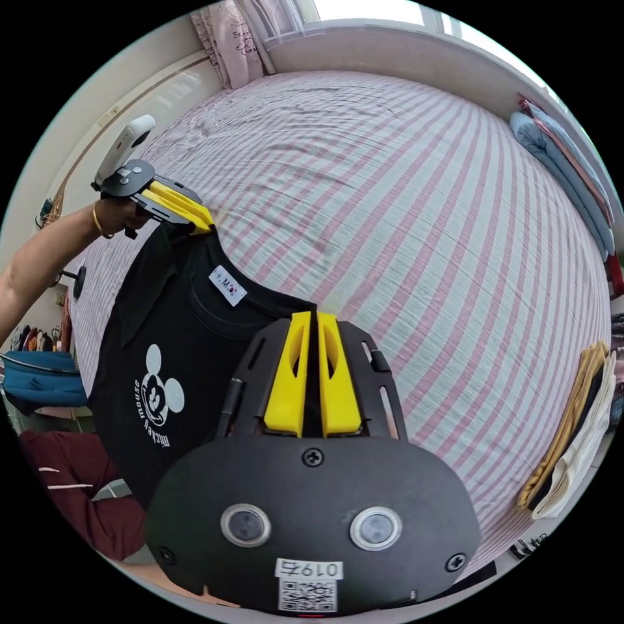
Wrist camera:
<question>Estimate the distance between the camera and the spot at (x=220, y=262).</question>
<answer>It's 26.6cm away.</answer>
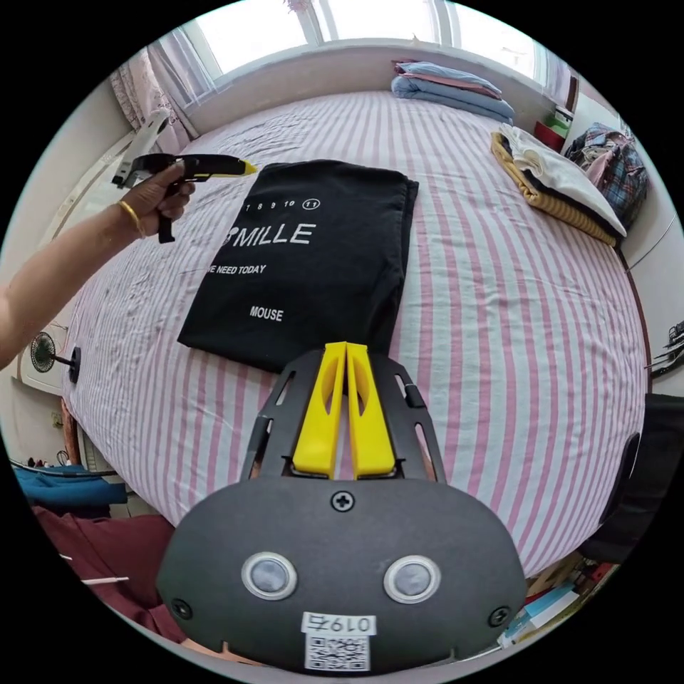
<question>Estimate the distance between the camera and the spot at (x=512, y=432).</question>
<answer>It's 12.7cm away.</answer>
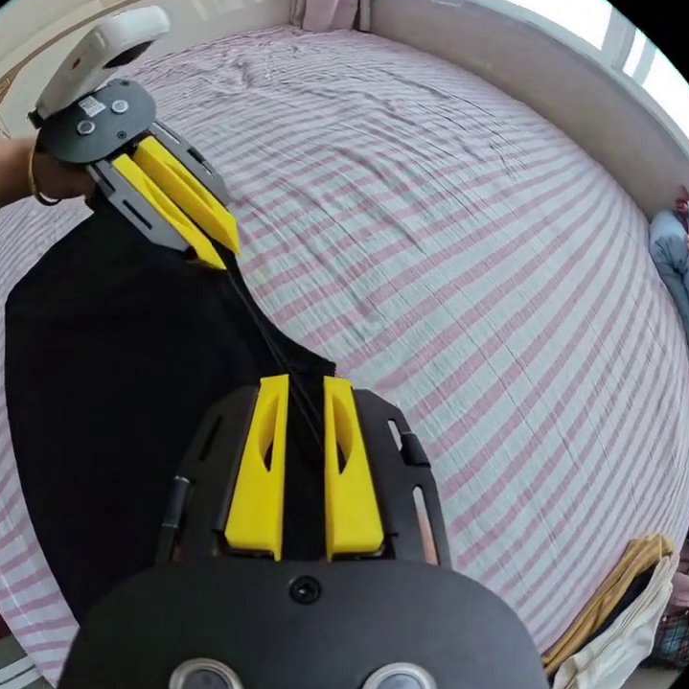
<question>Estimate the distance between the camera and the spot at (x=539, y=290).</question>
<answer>It's 34.9cm away.</answer>
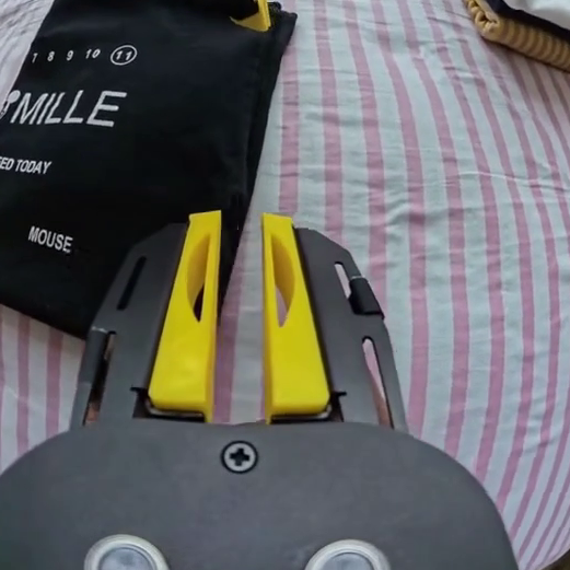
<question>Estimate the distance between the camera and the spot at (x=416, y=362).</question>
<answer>It's 26.0cm away.</answer>
